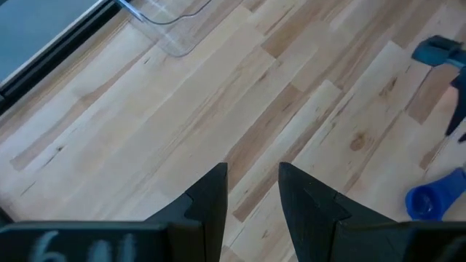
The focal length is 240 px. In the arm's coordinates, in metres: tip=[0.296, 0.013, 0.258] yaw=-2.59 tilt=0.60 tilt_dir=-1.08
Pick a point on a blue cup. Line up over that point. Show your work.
Blue cup: pixel (429, 199)
Going straight down, the gripper lands at: (234, 187)
Offset right in the picture ~ 0.306 m
Offset up in the picture ~ -0.019 m
Picture right, in the arm's axes = (cos(yaw), sin(yaw)) = (cos(-2.59), sin(-2.59)) = (-0.852, -0.524)
Picture up, in the arm's axes = (-sin(yaw), cos(yaw)) = (0.524, -0.852)
Move = offset right * picture right + offset up * picture up = 0.306 * (-0.852, -0.524) + (-0.019) * (0.524, -0.852) = (-0.271, -0.144) m
Target = tip + move = (0.296, 0.013) + (-0.271, -0.144) = (0.025, -0.131) m
Distance to move = sqrt((-0.271)**2 + (-0.144)**2) = 0.307 m
Already lined up (within 0.02 m)? 0.307 >= 0.02, so no
